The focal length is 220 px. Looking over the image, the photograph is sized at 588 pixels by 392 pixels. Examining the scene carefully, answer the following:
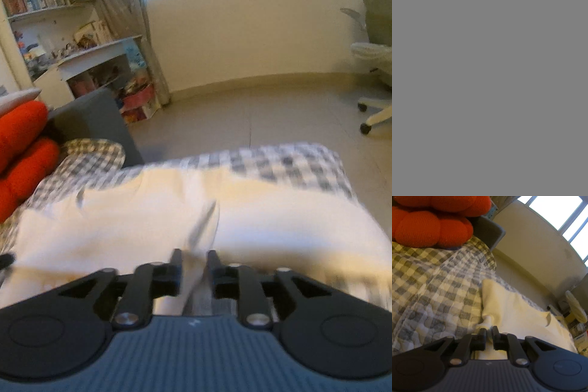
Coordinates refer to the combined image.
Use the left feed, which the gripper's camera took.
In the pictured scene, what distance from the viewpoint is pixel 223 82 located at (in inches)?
73.86

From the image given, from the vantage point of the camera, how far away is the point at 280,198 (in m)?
0.241

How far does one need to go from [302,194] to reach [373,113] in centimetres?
142.8

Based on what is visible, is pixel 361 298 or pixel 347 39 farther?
pixel 347 39

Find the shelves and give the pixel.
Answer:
(79, 54)

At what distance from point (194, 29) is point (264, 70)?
722mm

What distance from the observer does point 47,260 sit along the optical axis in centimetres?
27.4

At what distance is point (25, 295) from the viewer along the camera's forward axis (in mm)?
232

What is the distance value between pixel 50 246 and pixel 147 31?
6.674ft

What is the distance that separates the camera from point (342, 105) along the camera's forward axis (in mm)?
1211

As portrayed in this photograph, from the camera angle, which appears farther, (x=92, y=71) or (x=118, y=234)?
(x=92, y=71)

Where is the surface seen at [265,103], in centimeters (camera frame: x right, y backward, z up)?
(50.9, -149.0, 67.9)

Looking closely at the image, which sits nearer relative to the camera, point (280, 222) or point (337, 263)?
point (337, 263)

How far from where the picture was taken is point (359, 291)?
0.142 metres

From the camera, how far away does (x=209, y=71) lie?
1.839 meters

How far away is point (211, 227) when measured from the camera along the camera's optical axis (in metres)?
0.230

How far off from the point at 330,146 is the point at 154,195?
100.6 cm

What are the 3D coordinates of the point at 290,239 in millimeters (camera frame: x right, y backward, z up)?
(89, -196, -41)
